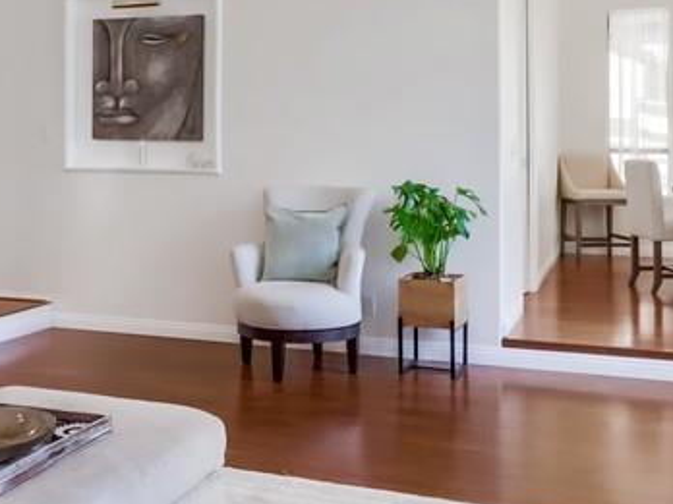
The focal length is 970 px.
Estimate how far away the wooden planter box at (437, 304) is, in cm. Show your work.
Edge pixels: (397, 301), (467, 301)
True span ≈ 33.9 cm
Span in pixels = 467 − 397 = 70 px
Depth = focal length × true span / span in pixels = 970 × 33.9 / 70 = 469.8 cm
